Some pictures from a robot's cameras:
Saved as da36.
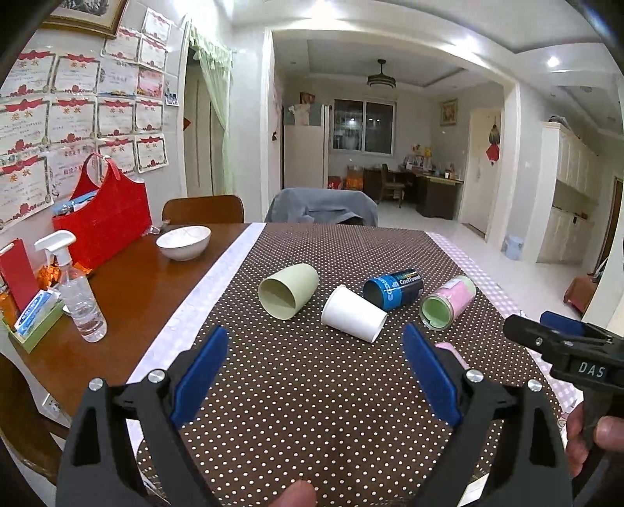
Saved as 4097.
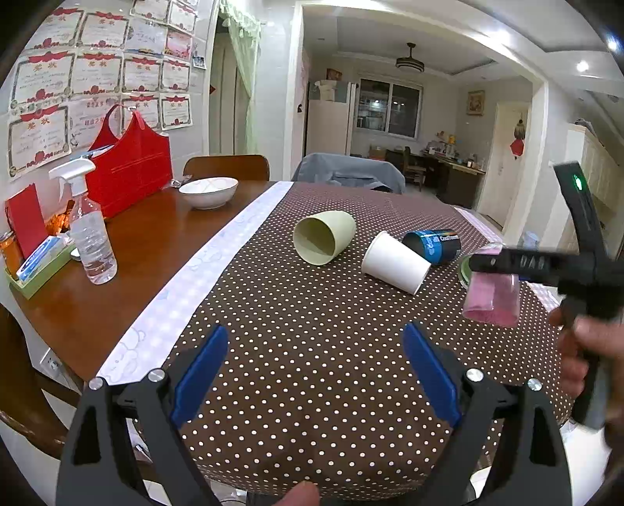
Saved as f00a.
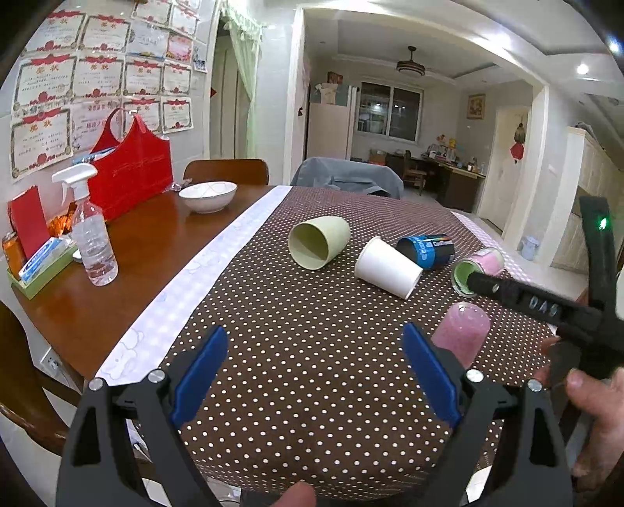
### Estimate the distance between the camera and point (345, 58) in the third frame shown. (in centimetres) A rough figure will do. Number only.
336

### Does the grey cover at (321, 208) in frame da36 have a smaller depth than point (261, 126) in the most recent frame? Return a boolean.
True

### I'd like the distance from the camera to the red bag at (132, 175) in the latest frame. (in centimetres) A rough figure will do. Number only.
59

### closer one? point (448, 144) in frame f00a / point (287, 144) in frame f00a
point (287, 144) in frame f00a

